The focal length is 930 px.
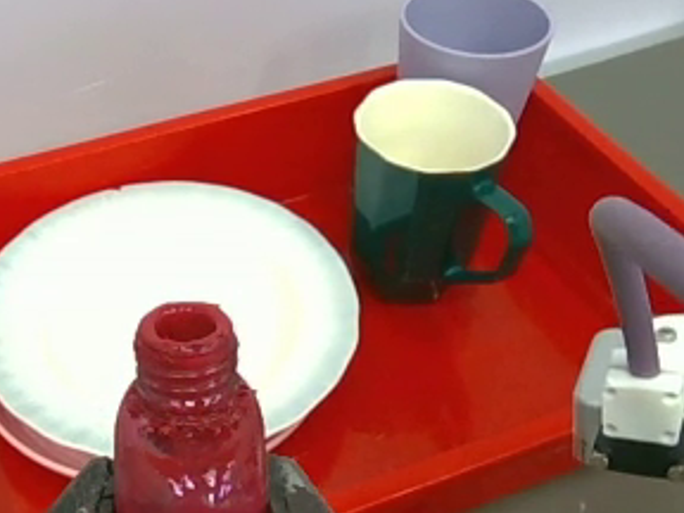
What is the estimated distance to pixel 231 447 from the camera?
111 mm

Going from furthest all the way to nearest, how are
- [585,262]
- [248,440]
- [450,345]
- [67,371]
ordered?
[585,262] > [450,345] > [67,371] > [248,440]

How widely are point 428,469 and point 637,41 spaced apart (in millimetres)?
578

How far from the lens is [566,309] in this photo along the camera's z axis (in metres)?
0.586

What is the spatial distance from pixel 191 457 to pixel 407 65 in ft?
1.607

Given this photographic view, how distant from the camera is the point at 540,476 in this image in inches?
18.77

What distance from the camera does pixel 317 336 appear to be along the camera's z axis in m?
0.496

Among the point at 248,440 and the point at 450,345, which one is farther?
the point at 450,345

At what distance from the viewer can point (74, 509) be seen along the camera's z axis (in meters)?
0.114

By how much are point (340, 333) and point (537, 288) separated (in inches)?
6.27

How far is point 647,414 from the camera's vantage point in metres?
0.254

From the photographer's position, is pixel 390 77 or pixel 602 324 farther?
pixel 390 77

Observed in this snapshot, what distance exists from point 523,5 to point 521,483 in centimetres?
28.8

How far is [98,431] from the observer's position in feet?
1.433

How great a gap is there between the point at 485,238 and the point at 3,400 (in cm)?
33.4

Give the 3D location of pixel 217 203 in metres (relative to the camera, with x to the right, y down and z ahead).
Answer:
(-0.076, -0.032, 0.560)

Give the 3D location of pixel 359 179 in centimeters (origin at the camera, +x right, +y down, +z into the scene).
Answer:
(0.8, -4.1, 52.8)

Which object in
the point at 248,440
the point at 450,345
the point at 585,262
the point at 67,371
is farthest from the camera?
the point at 585,262

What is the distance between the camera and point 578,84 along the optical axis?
789 mm

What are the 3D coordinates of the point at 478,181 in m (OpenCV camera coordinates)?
(0.067, -0.037, 0.498)

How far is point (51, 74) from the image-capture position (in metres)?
0.593

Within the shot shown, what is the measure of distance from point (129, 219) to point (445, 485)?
0.829ft
